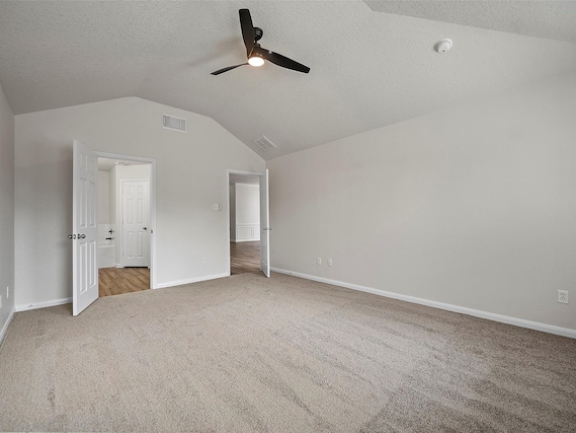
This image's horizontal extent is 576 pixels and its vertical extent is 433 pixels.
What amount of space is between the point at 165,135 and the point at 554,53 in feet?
15.9

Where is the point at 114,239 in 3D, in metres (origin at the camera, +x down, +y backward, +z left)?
(0.55, -6.37, 4.14)

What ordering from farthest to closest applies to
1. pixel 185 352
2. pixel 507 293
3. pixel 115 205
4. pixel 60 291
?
pixel 115 205 > pixel 60 291 > pixel 507 293 > pixel 185 352

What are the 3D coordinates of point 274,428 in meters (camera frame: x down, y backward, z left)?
(1.15, -1.48, 0.07)

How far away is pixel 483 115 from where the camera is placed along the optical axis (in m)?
3.11

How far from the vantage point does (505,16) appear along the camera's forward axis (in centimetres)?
218

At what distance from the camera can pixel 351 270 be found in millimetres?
4412

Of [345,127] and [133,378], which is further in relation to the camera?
[345,127]

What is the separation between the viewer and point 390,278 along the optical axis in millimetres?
3936

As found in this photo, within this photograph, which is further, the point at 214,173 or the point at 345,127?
the point at 214,173

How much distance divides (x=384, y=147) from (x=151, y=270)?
4.06 metres

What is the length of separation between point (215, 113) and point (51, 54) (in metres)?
2.54

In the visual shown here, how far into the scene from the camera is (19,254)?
3314 millimetres

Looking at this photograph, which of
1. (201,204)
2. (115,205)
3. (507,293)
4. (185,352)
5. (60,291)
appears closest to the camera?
(185,352)

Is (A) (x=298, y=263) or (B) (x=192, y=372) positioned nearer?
(B) (x=192, y=372)

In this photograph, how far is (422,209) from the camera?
361cm

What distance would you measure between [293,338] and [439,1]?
3.05m

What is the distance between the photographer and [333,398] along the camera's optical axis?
5.72ft

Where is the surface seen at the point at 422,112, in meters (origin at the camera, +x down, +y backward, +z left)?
(-1.32, -3.52, -1.70)

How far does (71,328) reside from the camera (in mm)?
2775

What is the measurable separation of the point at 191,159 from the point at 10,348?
3357mm

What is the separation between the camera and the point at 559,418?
5.29ft

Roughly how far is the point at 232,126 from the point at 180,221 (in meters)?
1.96
